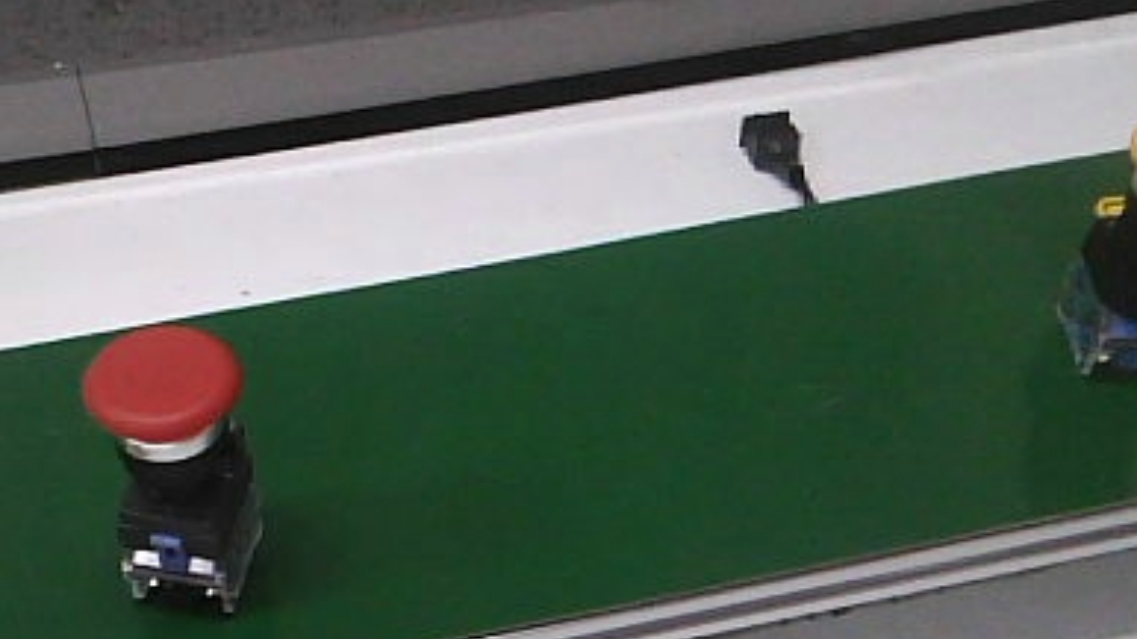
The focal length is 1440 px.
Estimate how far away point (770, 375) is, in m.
0.452
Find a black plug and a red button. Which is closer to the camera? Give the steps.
Black plug: pixel (770, 136), depth ≈ 62.2 cm
Red button: pixel (160, 381), depth ≈ 34.3 cm
Comparison: 34.3 < 62.2
Closer to the camera: red button
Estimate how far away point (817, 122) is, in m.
0.647
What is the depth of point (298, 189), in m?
0.629
